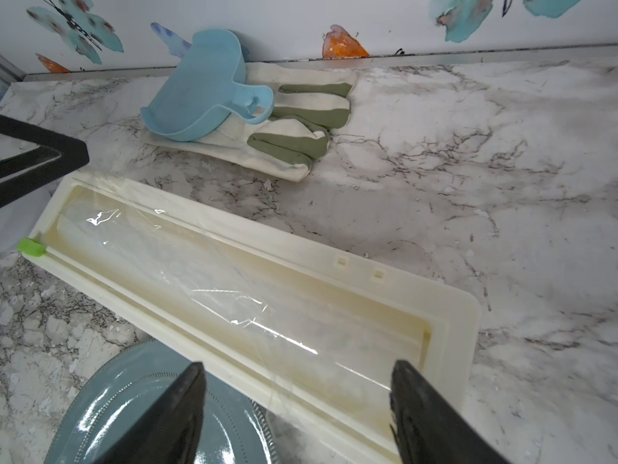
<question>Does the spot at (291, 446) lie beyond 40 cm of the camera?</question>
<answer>No</answer>
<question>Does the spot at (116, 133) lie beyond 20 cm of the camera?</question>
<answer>Yes</answer>
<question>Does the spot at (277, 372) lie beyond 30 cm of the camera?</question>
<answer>No</answer>
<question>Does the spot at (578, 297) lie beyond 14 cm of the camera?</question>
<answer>Yes</answer>
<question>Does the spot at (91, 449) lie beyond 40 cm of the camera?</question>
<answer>No</answer>
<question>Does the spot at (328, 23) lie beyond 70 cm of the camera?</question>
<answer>No</answer>
